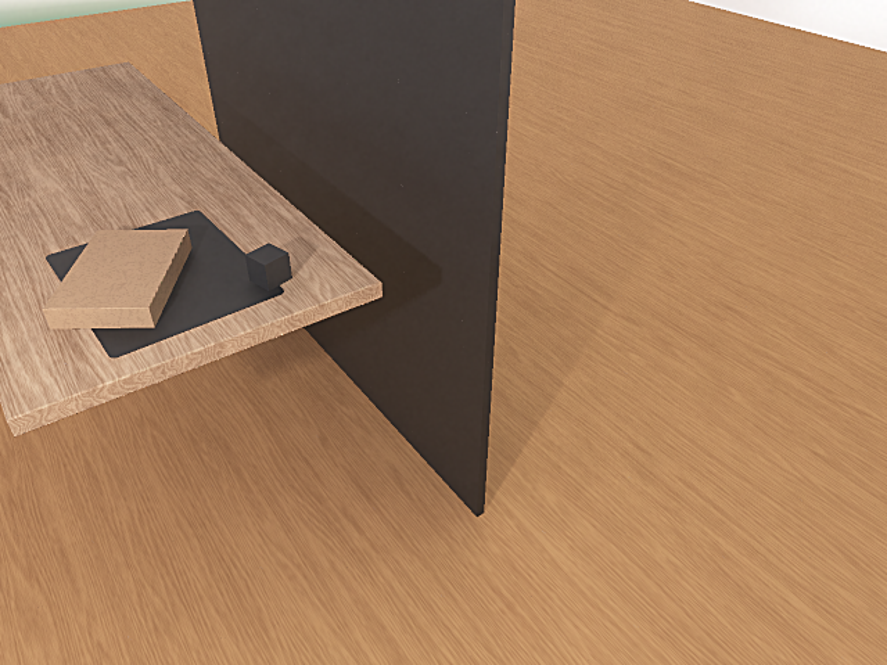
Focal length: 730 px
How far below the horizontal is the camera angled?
38 degrees

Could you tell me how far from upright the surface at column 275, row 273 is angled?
0 degrees

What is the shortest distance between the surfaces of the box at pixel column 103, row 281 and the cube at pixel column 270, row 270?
107 mm

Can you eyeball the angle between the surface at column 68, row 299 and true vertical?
90 degrees

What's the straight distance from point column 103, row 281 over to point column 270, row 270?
229 mm

